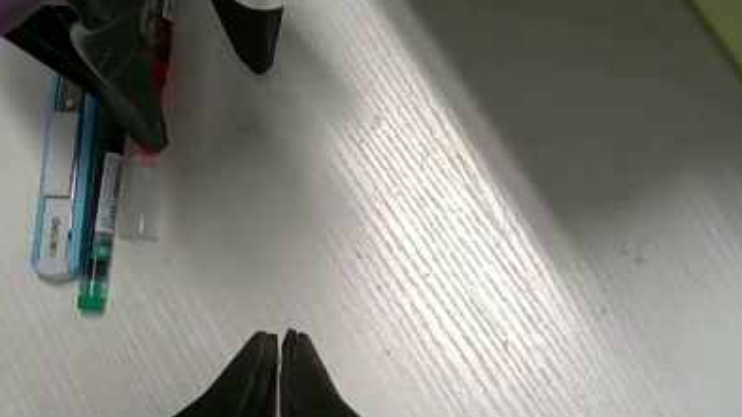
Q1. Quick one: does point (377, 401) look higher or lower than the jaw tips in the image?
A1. lower

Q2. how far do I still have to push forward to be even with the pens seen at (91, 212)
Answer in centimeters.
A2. about 10.7 cm

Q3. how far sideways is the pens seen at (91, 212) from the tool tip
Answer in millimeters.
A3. left 76 mm

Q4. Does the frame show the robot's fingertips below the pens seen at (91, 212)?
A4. yes

